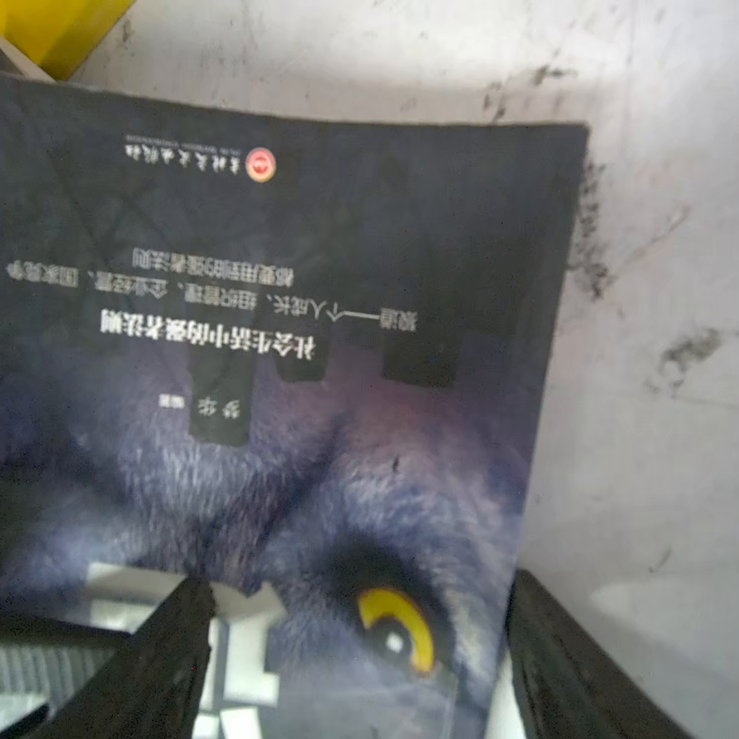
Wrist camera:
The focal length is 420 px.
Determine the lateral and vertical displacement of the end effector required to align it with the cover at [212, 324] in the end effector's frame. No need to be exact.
left 3 cm; up 5 cm
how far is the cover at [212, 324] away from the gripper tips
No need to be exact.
6 cm
